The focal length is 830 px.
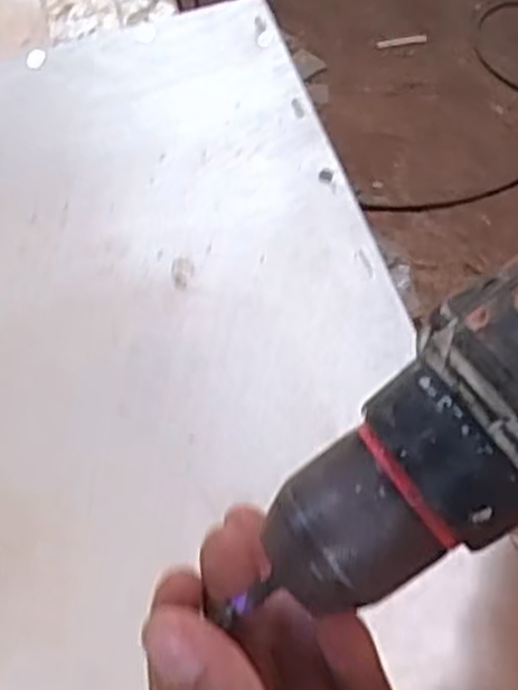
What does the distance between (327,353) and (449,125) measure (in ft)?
4.14

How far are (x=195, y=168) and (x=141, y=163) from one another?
0.090 feet

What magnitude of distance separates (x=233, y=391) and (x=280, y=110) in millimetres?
154

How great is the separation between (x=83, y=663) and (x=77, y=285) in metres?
0.16

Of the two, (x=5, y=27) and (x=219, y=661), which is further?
(x=5, y=27)

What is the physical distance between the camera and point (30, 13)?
0.61 metres

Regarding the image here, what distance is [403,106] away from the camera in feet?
5.06

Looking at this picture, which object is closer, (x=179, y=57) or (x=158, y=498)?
(x=158, y=498)

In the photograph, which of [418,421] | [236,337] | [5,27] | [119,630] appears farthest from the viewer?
[5,27]

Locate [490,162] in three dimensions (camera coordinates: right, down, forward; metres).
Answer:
(0.416, -0.330, 1.517)

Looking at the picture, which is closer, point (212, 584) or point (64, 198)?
point (212, 584)

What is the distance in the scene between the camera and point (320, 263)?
0.39 meters

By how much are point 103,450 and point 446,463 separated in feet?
0.60

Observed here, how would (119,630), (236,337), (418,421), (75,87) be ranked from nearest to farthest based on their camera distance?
(418,421) < (119,630) < (236,337) < (75,87)

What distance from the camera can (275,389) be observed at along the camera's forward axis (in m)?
0.38

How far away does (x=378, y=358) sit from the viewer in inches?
14.98

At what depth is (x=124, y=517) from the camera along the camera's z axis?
0.34 metres

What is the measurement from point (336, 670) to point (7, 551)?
148mm

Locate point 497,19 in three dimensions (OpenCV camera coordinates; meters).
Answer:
(0.486, -0.662, 1.678)

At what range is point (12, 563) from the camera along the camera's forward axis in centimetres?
33.8

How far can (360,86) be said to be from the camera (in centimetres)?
156.1

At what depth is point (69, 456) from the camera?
0.35m

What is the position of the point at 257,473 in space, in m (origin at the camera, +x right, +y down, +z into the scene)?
(-0.001, 0.052, 0.354)
